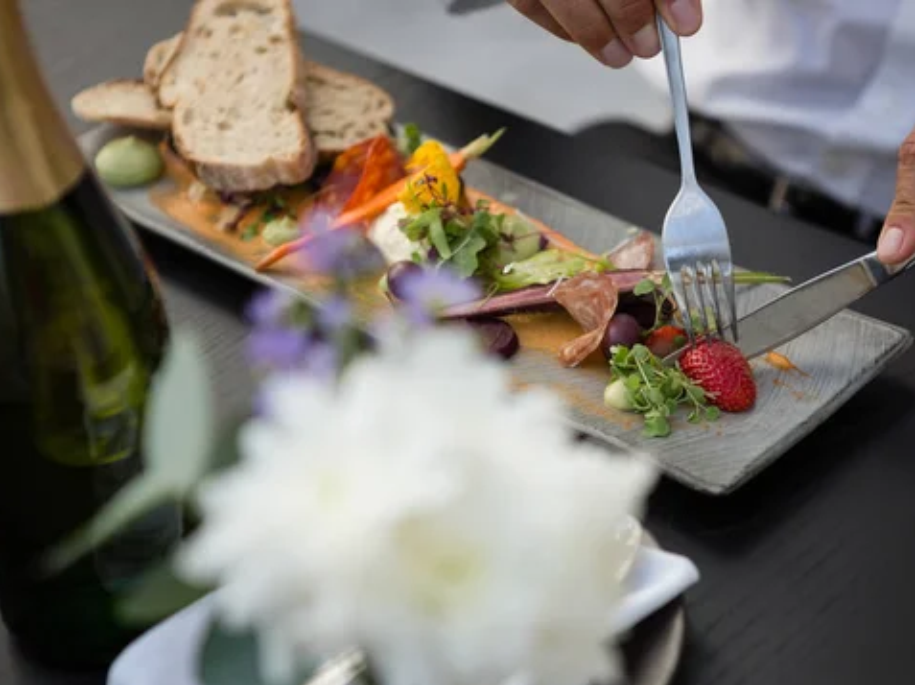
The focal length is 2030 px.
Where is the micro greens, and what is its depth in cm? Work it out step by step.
Position in the image: (658, 390)
Edge pixels: (612, 355), (704, 421)
Size in the image = sqrt((704 - 612)^2 + (421 - 355)^2) = 113 px
True size ≈ 4.5 cm
Distance = focal length * true size / size in the image = 2030 * 4.5 / 113 = 80.8 cm
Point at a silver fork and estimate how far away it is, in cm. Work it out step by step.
Position in the image: (695, 223)
Edge pixels: (656, 16), (710, 330)
Size in the image = sqrt((710 - 656)^2 + (330 - 16)^2) = 319 px
True size ≈ 13.2 cm
Distance = focal length * true size / size in the image = 2030 * 13.2 / 319 = 84.0 cm
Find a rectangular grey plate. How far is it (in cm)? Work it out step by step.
Position in the image: (691, 444)
Edge pixels: (81, 144), (835, 409)
Size in the image = sqrt((835 - 81)^2 + (409 - 144)^2) = 799 px
True size ≈ 31.8 cm
Distance = focal length * true size / size in the image = 2030 * 31.8 / 799 = 80.8 cm
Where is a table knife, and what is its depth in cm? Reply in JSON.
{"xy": [846, 284], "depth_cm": 81.0}
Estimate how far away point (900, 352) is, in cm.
82.1
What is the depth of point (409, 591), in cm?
47.6
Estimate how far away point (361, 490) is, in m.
0.477
